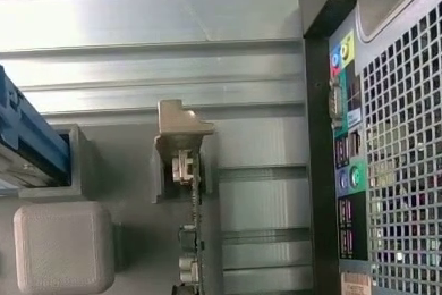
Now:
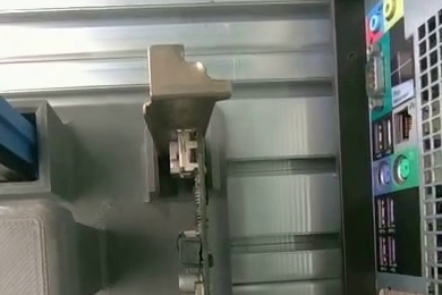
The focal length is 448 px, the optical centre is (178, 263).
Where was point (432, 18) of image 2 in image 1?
[371, 63]
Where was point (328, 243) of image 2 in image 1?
[301, 236]
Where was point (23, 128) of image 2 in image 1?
[61, 146]
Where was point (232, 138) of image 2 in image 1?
[224, 151]
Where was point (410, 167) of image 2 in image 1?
[360, 175]
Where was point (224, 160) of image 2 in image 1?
[217, 169]
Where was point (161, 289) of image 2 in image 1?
[166, 272]
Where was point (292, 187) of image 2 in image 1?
[273, 190]
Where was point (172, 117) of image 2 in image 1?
[174, 143]
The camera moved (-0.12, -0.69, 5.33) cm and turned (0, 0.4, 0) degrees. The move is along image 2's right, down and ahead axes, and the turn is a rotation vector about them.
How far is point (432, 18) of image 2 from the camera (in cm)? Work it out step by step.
Match in image 1: (371, 63)
Lens distortion: small
Without the rotation = (371, 63) rotated by (0, -0.4, 0) degrees = (367, 64)
Parallax in x = 367 - 432 = -65 px
Pixels from centre = 367 - 178 = 189 px
Depth = (focal length * move right - pixels from centre * move ahead) / parallax = (448 * (-0.12) - 189 * 5.33) / (-65) = (-53.76 - 1007.37) / (-65) = -1061.13 / (-65) = 16.3 cm
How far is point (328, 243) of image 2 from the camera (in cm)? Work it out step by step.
Match in image 1: (301, 236)
Lens distortion: small
Without the rotation = (301, 236) rotated by (0, -0.4, 0) degrees = (298, 236)
Parallax in x = 298 - 328 = -30 px
Pixels from centre = 298 - 178 = 120 px
Depth = (focal length * move right - pixels from centre * move ahead) / parallax = (448 * (-0.12) - 120 * 5.33) / (-30) = (-53.76 - 639.6) / (-30) = -693.36 / (-30) = 23.1 cm
